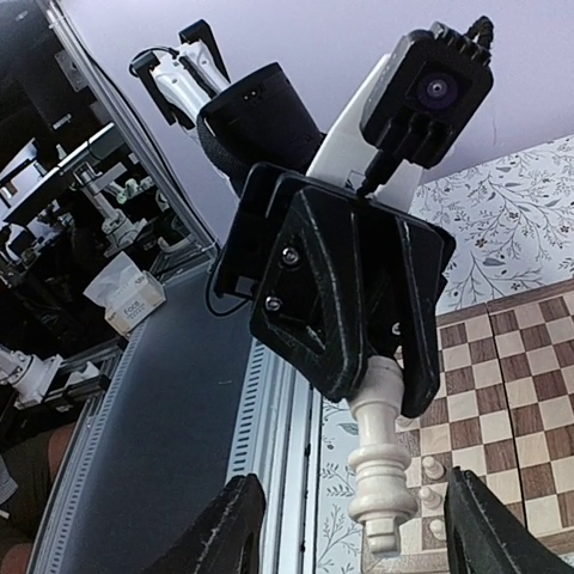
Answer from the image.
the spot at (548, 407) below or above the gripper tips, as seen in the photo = above
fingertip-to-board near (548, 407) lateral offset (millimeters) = 184 right
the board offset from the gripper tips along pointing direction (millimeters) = 189
